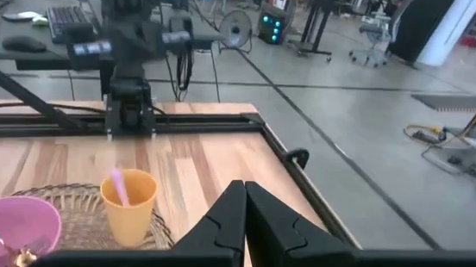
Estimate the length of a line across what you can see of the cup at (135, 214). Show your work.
True span ≈ 11.9 cm
Edges: (123, 169), (142, 240)
Apparent span = √((142 − 123)² + (240 − 169)²) = 73 px
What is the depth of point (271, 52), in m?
5.002
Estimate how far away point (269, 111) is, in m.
3.022
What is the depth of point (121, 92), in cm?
60.8
